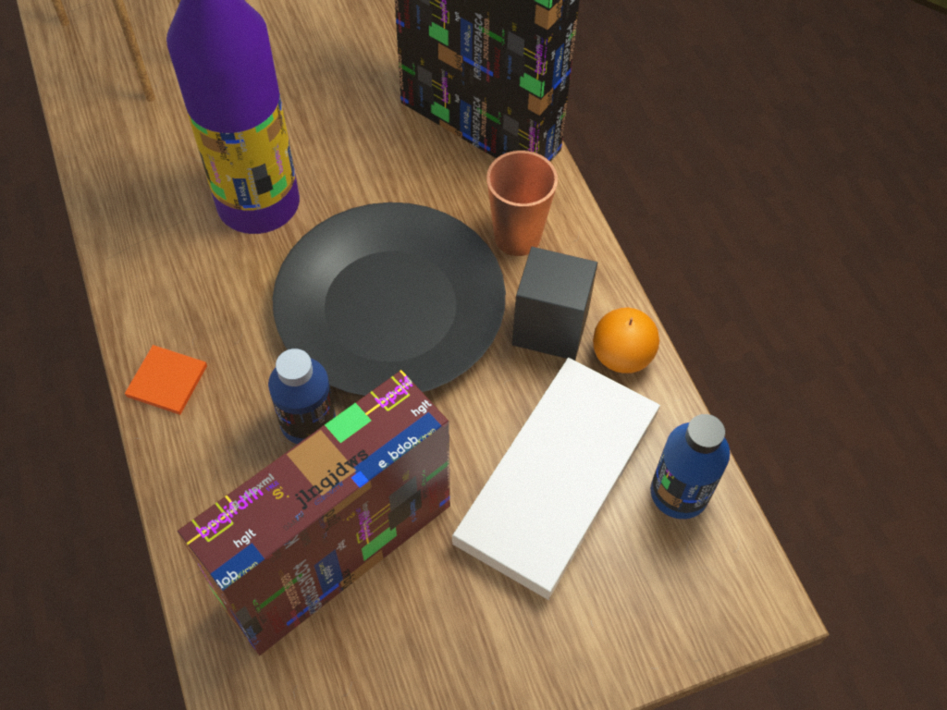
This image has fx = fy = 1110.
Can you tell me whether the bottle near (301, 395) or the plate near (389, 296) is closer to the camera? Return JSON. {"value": "bottle"}
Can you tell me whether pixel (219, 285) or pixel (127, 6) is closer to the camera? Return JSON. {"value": "pixel (219, 285)"}
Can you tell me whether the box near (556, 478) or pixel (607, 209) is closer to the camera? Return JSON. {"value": "box near (556, 478)"}
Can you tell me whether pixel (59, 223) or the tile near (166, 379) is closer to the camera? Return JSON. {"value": "tile near (166, 379)"}
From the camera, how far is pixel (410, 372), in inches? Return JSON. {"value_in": 41.9}
